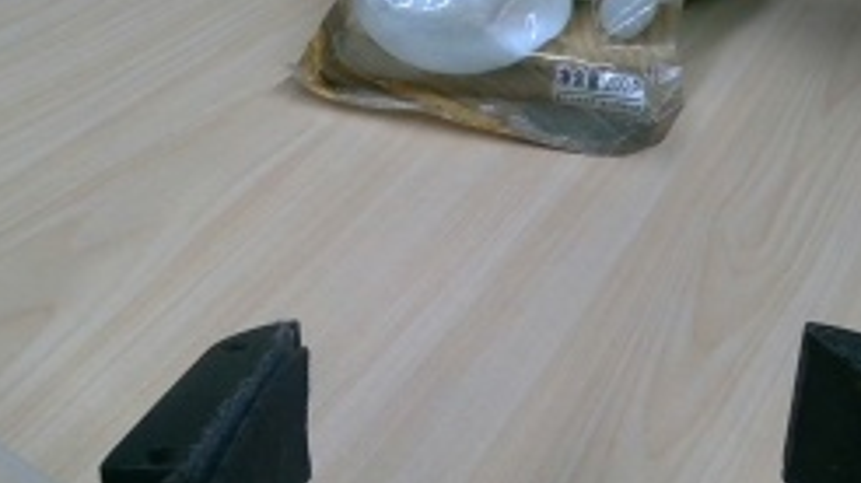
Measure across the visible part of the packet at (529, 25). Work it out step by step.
Actual size ≈ 13.2 cm
Opposite edges: (325, 18), (672, 31)
Apparent size = √((672 - 325)² + (31 - 18)²) = 347 px
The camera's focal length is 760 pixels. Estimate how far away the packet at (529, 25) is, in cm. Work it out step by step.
Distance from the camera = focal length · actual size / apparent size = 760 · 13.2 / 347 = 28.9 cm
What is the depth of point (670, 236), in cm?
26.2
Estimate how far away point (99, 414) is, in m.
0.20
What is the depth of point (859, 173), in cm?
29.3
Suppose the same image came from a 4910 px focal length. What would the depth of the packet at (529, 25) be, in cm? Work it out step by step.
Distance from the camera = focal length · actual size / apparent size = 4910 · 13.2 / 347 = 186.8 cm
